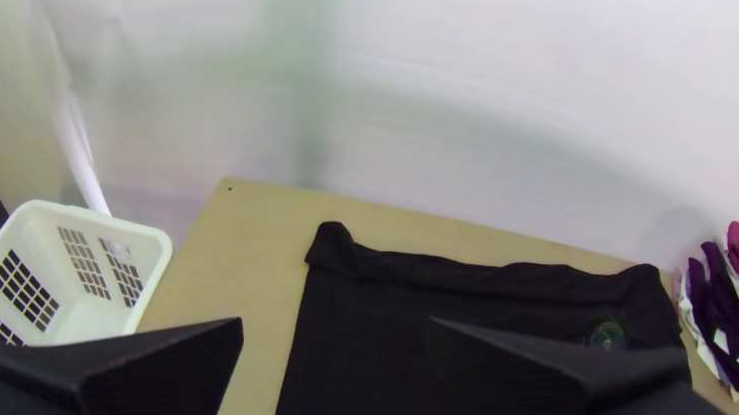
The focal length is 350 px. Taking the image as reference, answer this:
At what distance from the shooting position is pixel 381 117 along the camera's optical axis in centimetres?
54.8

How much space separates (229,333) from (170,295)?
0.364 meters

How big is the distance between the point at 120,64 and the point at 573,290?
2.747ft

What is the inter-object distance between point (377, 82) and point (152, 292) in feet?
1.435

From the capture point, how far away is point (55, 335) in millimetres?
480

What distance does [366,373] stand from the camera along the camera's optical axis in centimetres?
34.9

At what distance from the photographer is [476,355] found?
75mm

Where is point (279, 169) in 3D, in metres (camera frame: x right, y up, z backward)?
(-0.163, 0.071, -0.622)

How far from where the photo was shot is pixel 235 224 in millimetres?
479

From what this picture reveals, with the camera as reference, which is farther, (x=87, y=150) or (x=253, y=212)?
(x=87, y=150)

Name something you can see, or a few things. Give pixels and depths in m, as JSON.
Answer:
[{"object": "white basket", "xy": [156, 254], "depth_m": 0.452}]

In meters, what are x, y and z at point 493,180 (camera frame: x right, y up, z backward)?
(0.225, 0.051, -0.602)

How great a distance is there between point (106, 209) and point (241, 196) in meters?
0.480

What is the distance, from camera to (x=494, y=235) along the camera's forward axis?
545mm

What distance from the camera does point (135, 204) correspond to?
0.677m

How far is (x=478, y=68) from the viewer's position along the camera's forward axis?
47.4cm

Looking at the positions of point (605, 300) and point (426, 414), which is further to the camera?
point (605, 300)

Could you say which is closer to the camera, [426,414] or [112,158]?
[426,414]
